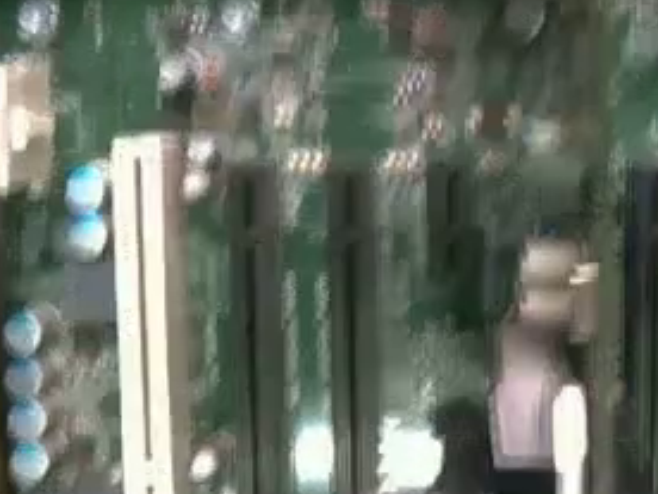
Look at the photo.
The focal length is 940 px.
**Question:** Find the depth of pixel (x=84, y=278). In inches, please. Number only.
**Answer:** 8.1

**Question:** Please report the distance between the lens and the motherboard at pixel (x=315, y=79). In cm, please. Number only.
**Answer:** 19.5

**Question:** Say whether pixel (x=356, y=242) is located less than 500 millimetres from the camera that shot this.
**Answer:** yes

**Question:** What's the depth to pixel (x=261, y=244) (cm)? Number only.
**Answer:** 20.1

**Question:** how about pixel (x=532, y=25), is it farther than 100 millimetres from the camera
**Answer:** yes

